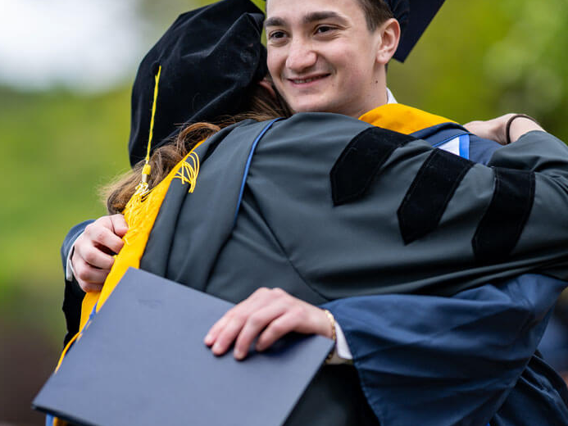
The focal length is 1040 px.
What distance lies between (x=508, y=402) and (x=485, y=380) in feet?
0.89

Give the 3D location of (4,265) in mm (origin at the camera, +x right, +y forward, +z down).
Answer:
(-16992, 63227, 3164)

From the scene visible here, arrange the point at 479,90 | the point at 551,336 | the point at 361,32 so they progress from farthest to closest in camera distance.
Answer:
the point at 479,90 → the point at 551,336 → the point at 361,32

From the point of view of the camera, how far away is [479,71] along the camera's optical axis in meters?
16.8

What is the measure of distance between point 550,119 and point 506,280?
17.2 m

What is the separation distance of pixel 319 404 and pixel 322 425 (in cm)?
5

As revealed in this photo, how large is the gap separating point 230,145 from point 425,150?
464mm

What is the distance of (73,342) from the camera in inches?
92.2

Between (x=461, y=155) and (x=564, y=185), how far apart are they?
31 centimetres

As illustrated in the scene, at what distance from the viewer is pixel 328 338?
7.24 feet

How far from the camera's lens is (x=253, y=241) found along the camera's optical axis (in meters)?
2.37

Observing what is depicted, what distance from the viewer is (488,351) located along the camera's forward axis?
7.56 ft

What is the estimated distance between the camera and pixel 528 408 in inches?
102

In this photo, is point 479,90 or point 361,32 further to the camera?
point 479,90

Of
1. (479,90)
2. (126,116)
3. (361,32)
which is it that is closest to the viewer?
(361,32)

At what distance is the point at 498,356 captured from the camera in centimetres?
233

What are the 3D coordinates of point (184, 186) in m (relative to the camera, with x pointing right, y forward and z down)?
(-0.24, 2.45, -0.06)

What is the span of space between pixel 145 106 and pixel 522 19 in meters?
12.8

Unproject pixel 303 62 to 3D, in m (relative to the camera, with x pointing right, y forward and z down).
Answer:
(0.05, 2.63, -0.38)

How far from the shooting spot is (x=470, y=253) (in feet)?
7.63

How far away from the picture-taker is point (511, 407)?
8.48 ft

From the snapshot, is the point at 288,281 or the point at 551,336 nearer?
the point at 288,281

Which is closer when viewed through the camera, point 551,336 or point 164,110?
point 164,110
